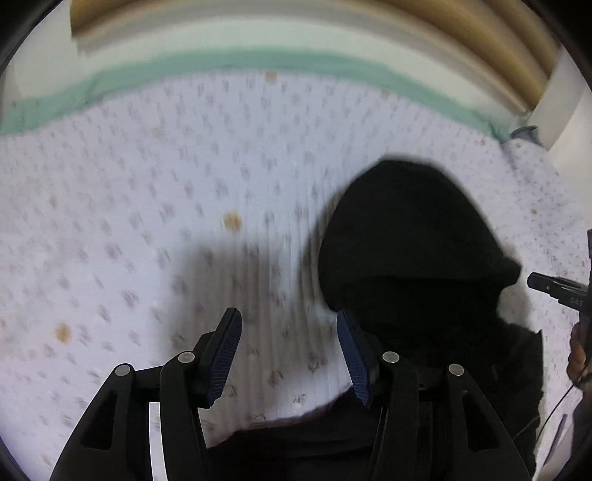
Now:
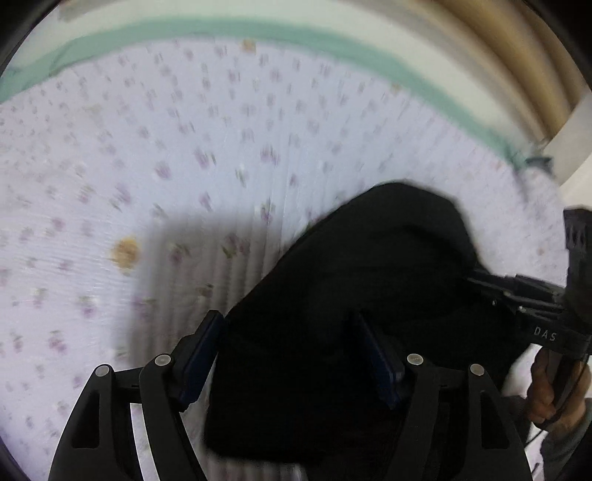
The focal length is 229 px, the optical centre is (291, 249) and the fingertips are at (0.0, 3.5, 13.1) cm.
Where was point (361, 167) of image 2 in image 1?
[367, 159]
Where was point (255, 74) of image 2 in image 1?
[282, 100]
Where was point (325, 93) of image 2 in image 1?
[333, 108]
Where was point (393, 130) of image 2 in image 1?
[387, 128]
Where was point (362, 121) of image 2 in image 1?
[363, 125]
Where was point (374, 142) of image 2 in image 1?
[374, 140]
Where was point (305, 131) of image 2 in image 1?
[326, 140]
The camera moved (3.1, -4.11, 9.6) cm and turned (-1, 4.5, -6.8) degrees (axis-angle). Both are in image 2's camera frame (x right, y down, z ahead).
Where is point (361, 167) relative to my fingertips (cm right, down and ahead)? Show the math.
In image 1: (367, 159)
Lens distortion: small
Corrected for the turn = (367, 159) rotated by (1, -4.5, 6.8) degrees = (358, 165)
Shift in x = 358 - 361 = -3 px, too small to triangulate
Depth ~ 19.4 cm
Right of the camera ~ 6.5 cm
Down from the camera ~ -7.6 cm
From the fingertips = (right, down, depth) - fingertips = (6.5, -7.6, 19.4) - (0.0, 3.5, 13.1) = (6.5, -11.1, 6.3) cm
Between the fingers? no
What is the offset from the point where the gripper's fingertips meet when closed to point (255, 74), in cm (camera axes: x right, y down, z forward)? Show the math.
In image 1: (282, 100)
Lens distortion: too large to triangulate
Depth ~ 20.1 cm
Right of the camera ~ -4.0 cm
Down from the camera ~ -19.9 cm
From the fingertips = (right, down, depth) - fingertips = (-4.0, -19.9, 20.1) - (0.0, 3.5, 13.1) = (-4.0, -23.4, 7.0) cm
Between the fingers? no
